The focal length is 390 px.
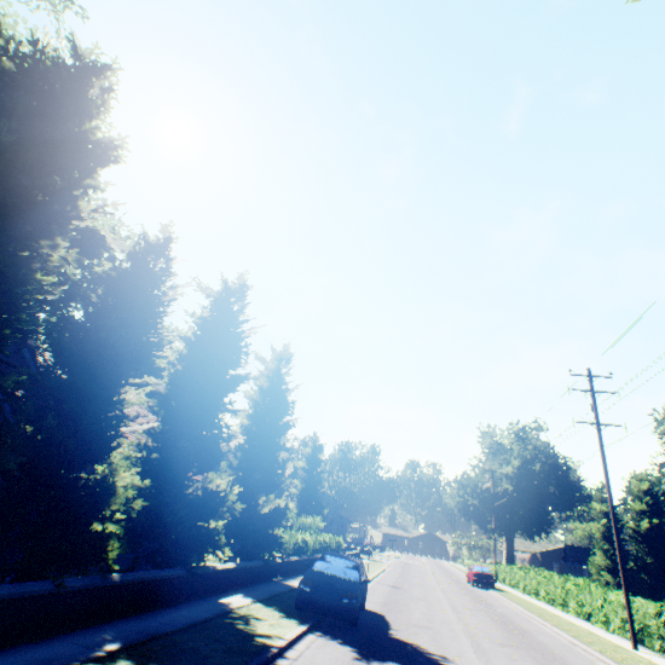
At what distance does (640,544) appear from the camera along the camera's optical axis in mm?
43994

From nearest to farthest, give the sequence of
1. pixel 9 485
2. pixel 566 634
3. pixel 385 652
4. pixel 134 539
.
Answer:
pixel 9 485 → pixel 385 652 → pixel 134 539 → pixel 566 634

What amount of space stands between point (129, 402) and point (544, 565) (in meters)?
87.8

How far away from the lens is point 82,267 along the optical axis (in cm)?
1312

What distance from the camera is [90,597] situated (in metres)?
7.70

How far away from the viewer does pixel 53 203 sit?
7019 millimetres

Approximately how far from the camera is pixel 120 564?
14.0 m

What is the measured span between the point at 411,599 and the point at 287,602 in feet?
31.7

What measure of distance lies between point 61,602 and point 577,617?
2782 cm

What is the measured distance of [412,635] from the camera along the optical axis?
11.8m

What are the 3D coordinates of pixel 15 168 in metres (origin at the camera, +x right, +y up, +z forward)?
(-5.44, 2.81, 6.59)

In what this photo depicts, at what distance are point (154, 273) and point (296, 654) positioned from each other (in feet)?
32.3

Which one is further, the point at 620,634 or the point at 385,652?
the point at 620,634

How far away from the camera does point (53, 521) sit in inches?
301

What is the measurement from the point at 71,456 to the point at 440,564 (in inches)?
3117

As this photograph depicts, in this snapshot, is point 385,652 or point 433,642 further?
point 433,642

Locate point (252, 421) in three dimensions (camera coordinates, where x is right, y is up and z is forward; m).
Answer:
(-3.84, -4.23, 18.70)

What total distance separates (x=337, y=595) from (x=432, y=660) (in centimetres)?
299

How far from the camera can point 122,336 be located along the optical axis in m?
9.15

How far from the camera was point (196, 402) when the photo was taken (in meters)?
13.1

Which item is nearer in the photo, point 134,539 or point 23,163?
point 23,163

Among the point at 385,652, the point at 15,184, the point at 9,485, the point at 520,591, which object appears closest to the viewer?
the point at 15,184

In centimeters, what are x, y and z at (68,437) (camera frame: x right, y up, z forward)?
(-542, -214, 807)
